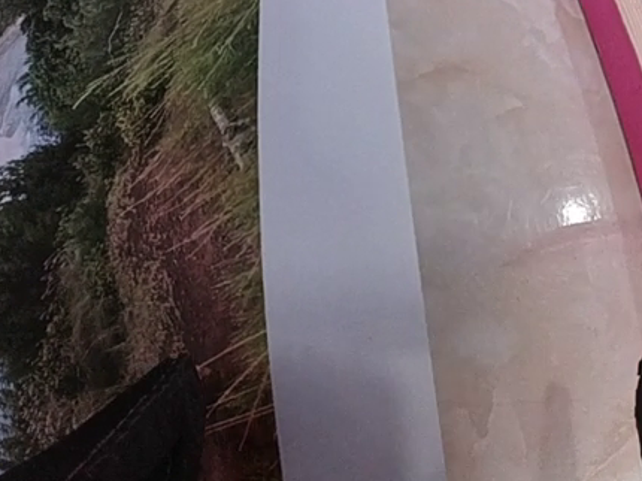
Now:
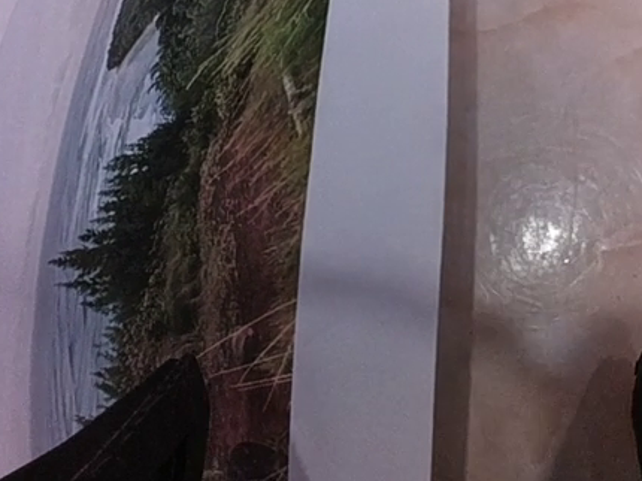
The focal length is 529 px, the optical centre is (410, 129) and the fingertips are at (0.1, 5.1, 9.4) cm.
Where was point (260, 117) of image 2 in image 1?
[185, 147]
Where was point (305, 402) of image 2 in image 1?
[293, 429]
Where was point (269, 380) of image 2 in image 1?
[242, 416]
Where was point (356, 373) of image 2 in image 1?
[349, 388]
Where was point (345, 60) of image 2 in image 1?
[282, 98]
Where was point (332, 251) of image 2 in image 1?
[302, 280]
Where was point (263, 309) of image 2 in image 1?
[222, 346]
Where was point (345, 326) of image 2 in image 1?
[329, 347]
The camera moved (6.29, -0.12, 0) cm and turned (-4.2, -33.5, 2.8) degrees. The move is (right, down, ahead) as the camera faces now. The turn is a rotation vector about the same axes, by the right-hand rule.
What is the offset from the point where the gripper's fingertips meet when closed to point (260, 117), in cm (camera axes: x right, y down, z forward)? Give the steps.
Same point in image 1: (185, 147)
Lens distortion: significant, but it mostly cancels in the depth
Without the rotation = (185, 147) rotated by (4.2, 33.5, -2.8) degrees = (508, 110)
Shift in x = 508 - 260 = 248 px
Pixels from centre = 508 - 410 = 98 px
Depth = (focal length × move right - pixels from centre × move ahead) / shift = (529 × 6.29 - 98 × 0) / 248 = (3327.41 - 0) / 248 = 3327.41 / 248 = 13.4 cm
Right of the camera = (x - centre x) × depth / focal length = (260 - 410) × 13.4 / 529 = -3.8 cm
Down from the camera = (y - centre y) × depth / focal length = (117 - 129) × 13.4 / 529 = -0.3 cm
From the fingertips = (right, down, depth) - fingertips = (-3.8, -0.3, 13.4) - (0.1, 5.1, 9.4) = (-3.9, -5.4, 4.0) cm
Between the fingers? no
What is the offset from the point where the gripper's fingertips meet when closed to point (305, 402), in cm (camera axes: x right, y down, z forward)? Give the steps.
Same point in image 1: (293, 429)
Lens distortion: significant, but it mostly cancels in the depth
Without the rotation = (293, 429) rotated by (4.2, 33.5, -2.8) degrees = (627, 391)
Shift in x = 627 - 305 = 322 px
Pixels from centre = 627 - 410 = 217 px
Depth = (focal length × move right - pixels from centre × move ahead) / shift = (529 × 6.29 - 217 × 0) / 322 = (3327.41 - 0) / 322 = 3327.41 / 322 = 10.3 cm
Right of the camera ≈ -2.3 cm
Down from the camera ≈ 5.9 cm
From the fingertips = (right, down, depth) - fingertips = (-2.3, 5.9, 10.3) - (0.1, 5.1, 9.4) = (-2.4, 0.8, 0.9) cm
Between the fingers? maybe
